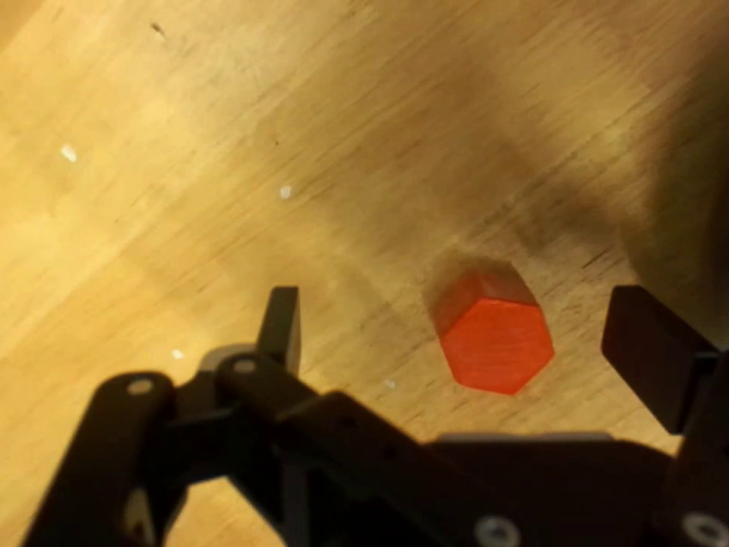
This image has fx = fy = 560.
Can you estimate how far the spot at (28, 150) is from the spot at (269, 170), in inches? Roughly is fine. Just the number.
4
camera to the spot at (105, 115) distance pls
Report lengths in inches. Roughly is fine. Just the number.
8
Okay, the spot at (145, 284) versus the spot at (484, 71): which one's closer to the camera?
spot at (484, 71)
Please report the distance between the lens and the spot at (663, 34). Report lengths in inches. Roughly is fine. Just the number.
7
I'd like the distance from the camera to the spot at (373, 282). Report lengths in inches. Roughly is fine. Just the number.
8
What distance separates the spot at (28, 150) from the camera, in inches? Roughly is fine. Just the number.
8
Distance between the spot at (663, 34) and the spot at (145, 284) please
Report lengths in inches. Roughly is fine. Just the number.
8
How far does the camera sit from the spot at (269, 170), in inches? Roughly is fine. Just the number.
8
